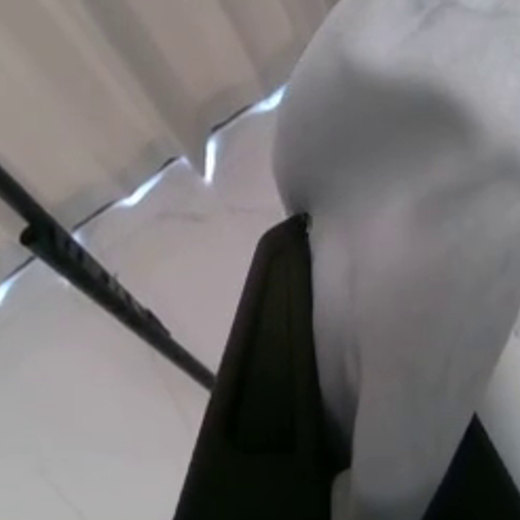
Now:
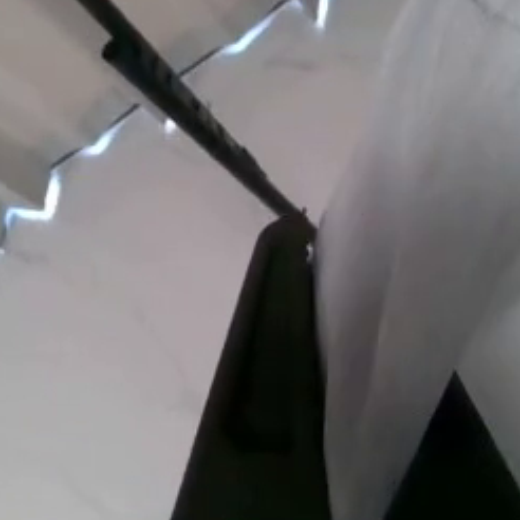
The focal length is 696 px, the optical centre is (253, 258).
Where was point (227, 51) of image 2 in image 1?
[121, 205]
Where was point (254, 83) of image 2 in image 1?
[150, 236]
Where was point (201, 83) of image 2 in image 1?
[97, 236]
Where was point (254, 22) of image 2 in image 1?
[146, 177]
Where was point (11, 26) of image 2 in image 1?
out of view
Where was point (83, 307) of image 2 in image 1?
out of view
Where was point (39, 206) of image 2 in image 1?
out of view
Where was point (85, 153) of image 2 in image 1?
out of view
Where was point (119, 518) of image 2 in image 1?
out of view
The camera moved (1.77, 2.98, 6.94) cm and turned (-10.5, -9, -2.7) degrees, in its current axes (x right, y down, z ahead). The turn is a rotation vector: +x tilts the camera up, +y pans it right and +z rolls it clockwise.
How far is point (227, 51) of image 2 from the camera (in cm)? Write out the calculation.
Match in image 1: (121, 205)
Lens distortion: small
Corrected for the turn = (121, 205) rotated by (10.5, 9, 2.7) degrees = (235, 72)
Shift in y = 72 - 51 = 21 px
Pixels from centre = 72 - 258 = -186 px
Depth = (focal length · move down - pixels from centre · move ahead) / shift = (696 · 2.98 - (-186) · 6.94) / 21 = (2074.08 - (-1290.84)) / 21 = 3364.92 / 21 = 160.2 cm
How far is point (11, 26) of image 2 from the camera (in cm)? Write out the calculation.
Match in image 1: out of view, so can't triangulate
Depth by eye ≈ 137.3 cm
